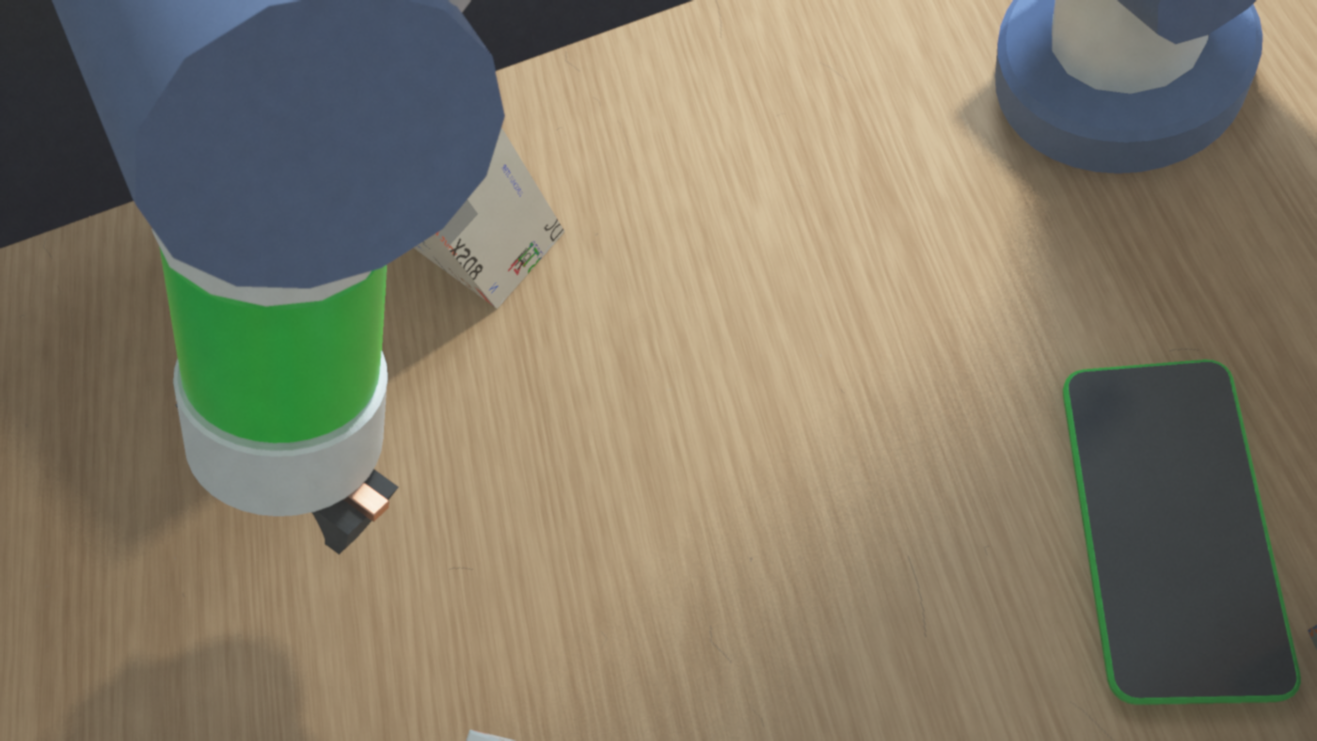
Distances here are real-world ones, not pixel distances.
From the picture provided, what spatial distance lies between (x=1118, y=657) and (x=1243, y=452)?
0.353 ft

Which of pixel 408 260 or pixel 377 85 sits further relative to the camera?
pixel 408 260

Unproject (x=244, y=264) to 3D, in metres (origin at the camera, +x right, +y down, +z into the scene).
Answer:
(-0.109, -0.028, 0.282)

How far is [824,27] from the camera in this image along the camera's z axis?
62.5 centimetres

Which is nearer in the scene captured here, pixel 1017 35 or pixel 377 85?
pixel 377 85

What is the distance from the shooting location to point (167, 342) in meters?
0.646

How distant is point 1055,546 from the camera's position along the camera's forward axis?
0.480 meters

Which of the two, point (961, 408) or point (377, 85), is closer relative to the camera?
point (377, 85)

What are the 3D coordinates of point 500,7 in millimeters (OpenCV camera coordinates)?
(-120, -277, 815)

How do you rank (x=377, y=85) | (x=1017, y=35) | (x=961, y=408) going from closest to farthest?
(x=377, y=85)
(x=961, y=408)
(x=1017, y=35)

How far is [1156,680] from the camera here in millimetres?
442

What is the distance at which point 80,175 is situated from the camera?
0.870 metres

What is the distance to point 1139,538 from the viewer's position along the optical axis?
1.527ft

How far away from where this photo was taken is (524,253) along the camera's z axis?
0.591 m

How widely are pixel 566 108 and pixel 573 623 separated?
309mm

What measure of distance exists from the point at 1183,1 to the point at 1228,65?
0.347 feet

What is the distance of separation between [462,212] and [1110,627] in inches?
13.95

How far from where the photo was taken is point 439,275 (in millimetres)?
619

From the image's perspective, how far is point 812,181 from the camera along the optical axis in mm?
586

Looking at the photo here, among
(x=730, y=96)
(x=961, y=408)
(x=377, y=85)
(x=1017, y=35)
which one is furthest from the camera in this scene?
(x=730, y=96)

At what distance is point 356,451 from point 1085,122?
0.375 m

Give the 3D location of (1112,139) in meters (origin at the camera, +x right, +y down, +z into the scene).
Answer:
(0.220, -0.112, 0.518)

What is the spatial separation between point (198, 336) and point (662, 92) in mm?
362
